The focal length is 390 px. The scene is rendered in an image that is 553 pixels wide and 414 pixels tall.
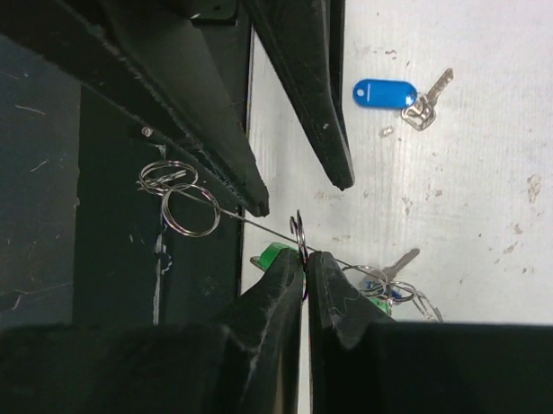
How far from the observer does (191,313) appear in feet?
1.055

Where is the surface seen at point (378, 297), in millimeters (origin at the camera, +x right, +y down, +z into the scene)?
(81, 72, 303)

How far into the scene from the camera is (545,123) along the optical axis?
0.934 ft

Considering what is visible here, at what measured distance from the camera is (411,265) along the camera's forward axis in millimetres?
299

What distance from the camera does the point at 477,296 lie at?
0.293m

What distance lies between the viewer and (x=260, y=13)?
3.55 inches

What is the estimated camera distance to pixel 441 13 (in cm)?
29.3

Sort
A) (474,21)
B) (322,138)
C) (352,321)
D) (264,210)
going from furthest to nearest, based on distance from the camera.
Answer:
(474,21), (264,210), (322,138), (352,321)

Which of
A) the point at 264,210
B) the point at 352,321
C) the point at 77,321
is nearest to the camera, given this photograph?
the point at 352,321

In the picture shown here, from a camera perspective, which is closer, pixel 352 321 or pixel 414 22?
pixel 352 321

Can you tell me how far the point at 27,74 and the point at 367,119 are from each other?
27.7 cm

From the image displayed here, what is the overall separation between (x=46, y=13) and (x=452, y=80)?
0.284 meters

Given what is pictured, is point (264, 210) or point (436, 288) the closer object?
point (264, 210)

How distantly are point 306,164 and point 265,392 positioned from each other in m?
0.257

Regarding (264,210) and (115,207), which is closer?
(264,210)

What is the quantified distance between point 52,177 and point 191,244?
4.97 inches

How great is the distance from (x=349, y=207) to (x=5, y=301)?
292mm

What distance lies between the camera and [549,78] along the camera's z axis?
0.284 metres

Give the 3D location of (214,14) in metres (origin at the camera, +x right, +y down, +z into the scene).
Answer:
(-0.048, -0.151, 0.311)

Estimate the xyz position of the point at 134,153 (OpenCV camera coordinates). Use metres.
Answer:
(-0.113, -0.043, 0.324)

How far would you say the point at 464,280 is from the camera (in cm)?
29.4

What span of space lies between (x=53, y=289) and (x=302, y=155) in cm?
23.1

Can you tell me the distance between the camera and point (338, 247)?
0.306 m
